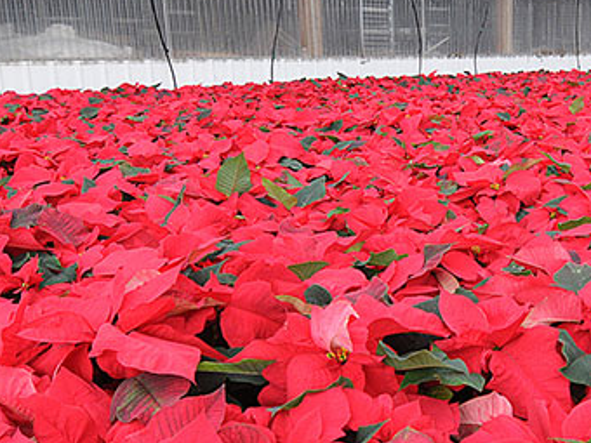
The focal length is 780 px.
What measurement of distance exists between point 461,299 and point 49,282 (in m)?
0.61

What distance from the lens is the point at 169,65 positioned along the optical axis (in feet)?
22.9

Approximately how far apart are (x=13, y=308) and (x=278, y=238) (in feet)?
1.30

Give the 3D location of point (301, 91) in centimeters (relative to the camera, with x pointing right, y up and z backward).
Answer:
(5, 70, -440)

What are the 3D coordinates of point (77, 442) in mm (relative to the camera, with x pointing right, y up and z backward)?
(-171, -177, -649)

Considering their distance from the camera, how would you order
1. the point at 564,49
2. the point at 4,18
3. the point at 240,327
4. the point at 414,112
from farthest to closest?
the point at 564,49, the point at 4,18, the point at 414,112, the point at 240,327

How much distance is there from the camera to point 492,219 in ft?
4.27

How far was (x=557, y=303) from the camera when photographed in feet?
2.57

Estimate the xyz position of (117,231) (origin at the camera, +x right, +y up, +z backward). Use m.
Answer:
(-0.28, -0.02, -1.32)

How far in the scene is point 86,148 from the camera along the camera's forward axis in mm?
2292

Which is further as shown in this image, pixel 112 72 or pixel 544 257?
pixel 112 72

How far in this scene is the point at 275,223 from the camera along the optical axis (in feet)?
4.47

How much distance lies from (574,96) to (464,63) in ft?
20.7

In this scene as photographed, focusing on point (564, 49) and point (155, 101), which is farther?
point (564, 49)

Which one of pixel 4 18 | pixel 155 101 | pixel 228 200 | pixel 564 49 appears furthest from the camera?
pixel 564 49

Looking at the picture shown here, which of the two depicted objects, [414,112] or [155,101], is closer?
[414,112]

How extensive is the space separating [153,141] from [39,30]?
15.0 ft

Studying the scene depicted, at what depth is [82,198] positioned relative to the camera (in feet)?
5.14

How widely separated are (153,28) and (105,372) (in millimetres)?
6709

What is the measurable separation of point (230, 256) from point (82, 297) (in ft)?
0.77

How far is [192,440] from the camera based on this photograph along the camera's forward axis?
549 mm

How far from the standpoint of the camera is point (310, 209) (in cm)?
146

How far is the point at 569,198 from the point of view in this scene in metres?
1.42
